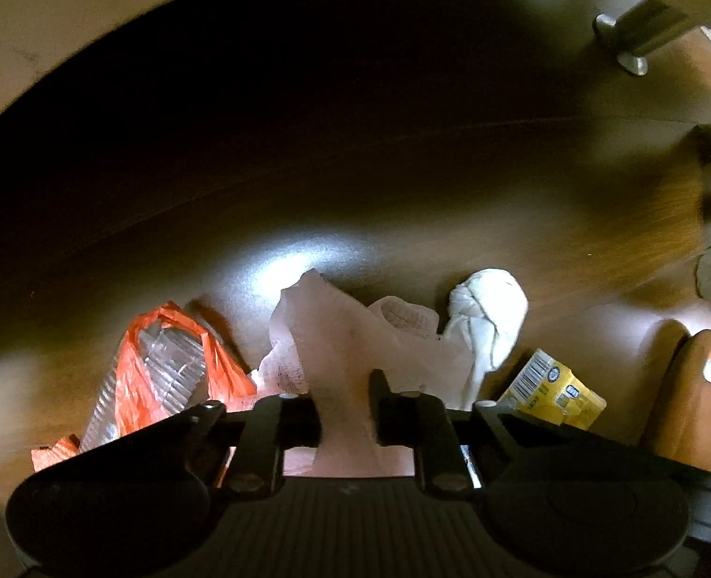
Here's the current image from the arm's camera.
Give me the range from the camera to the spot at pixel (81, 202). I need it in cm. -> It's 19.1 cm away.
The spot at pixel (565, 161) — depth (cm)? -> Around 21.3 cm.
For this image, determine the depth of the spot at pixel (441, 312). I need it in cm. -> 21.2 cm or so.
Estimate depth: the spot at pixel (587, 302). I need it in cm. -> 22.0 cm or so.
depth from camera for the spot at pixel (600, 313)
I need it in cm. -> Approximately 22.1 cm.
How far does the camera sit from the spot at pixel (596, 147) (cm)? -> 21.5 cm or so.
